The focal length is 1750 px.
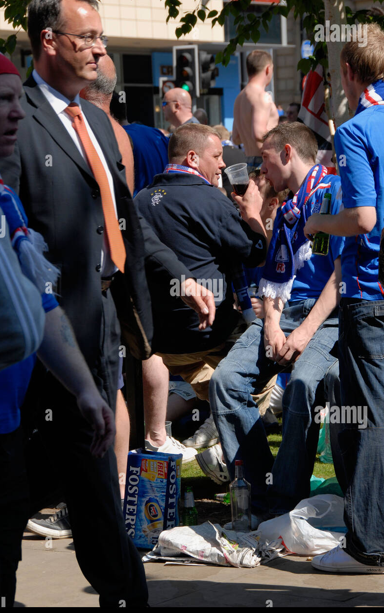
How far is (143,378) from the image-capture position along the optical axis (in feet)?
36.8

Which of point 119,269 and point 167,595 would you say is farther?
point 167,595

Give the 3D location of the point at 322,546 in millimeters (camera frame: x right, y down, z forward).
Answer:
(615, 1133, 8245)

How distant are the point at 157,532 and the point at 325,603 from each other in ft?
6.46

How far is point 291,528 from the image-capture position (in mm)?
8285

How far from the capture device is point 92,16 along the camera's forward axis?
227 inches

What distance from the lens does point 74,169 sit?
568 centimetres

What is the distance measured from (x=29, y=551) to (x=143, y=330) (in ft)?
9.60

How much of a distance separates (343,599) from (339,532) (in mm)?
1351

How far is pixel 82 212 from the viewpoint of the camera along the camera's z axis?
569 centimetres

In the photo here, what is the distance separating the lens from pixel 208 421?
43.5 ft

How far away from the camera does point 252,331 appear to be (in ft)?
32.0

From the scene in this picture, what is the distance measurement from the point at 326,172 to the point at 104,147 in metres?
3.96

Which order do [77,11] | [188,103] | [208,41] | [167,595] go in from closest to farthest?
[77,11] < [167,595] < [188,103] < [208,41]

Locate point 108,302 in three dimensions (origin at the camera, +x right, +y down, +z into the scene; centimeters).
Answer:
(-28, -2, 597)

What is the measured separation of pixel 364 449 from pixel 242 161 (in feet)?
31.4

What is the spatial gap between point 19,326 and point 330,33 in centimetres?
914

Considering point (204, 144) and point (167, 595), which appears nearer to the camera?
point (167, 595)

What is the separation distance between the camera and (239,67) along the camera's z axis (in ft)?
215

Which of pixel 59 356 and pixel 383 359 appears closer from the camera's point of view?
pixel 59 356

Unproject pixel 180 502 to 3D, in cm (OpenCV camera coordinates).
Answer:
(-6, 109, 972)

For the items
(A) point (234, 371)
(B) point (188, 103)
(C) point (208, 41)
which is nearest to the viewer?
(A) point (234, 371)

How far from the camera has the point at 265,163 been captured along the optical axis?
33.1 ft
